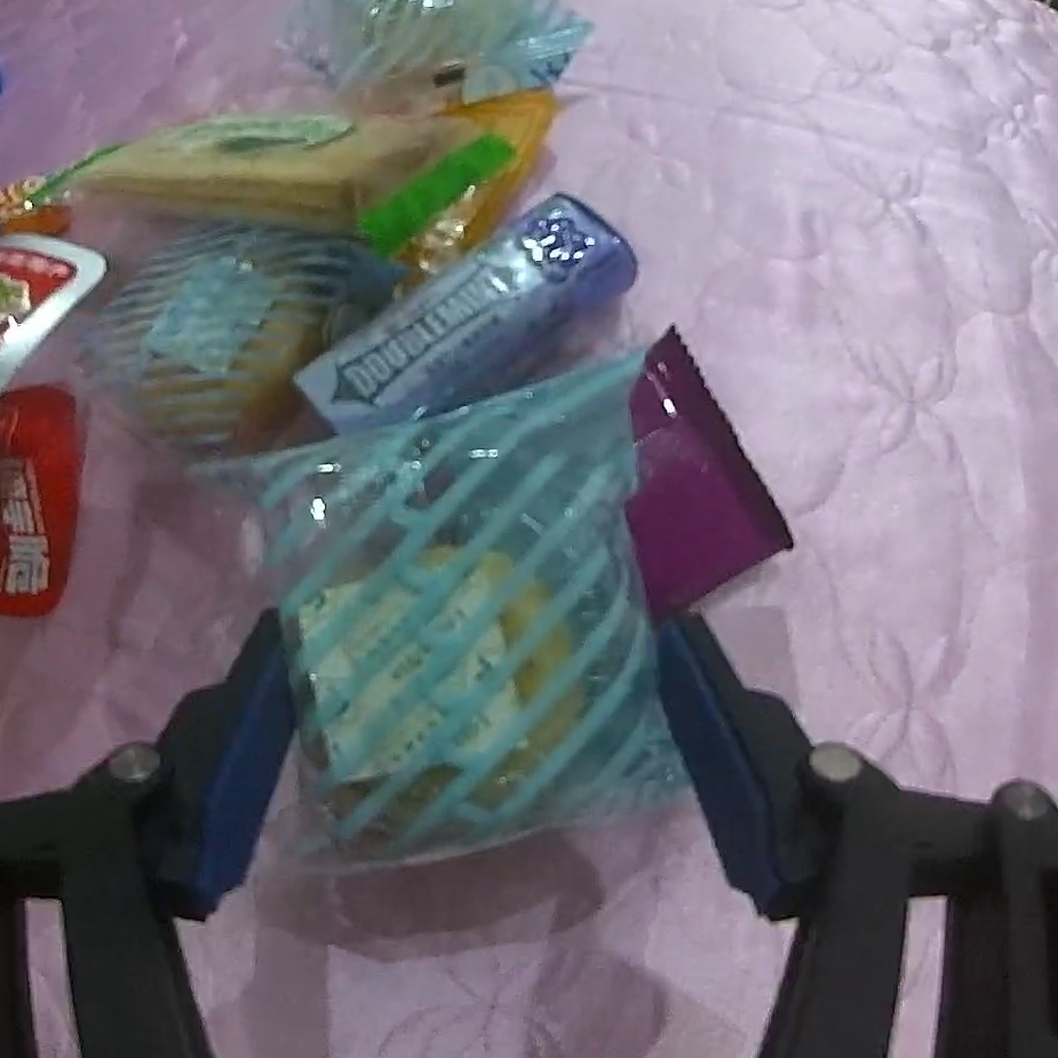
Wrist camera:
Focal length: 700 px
**The purple wrapper near [698, 503] is how far from the red packet near [29, 515] in centimeters?**
15.7 cm.

**The striped bag near [469, 606] is how far from the gum pack near [469, 332] in centimeters?**
6.4 cm.

**Can I get the width of the striped bag in centimeters?**
5.5 cm.

**The purple wrapper or the striped bag, which one's closer?**
The striped bag.

**distance camera the gum pack
Give it in centimeters.**
14.2 cm.

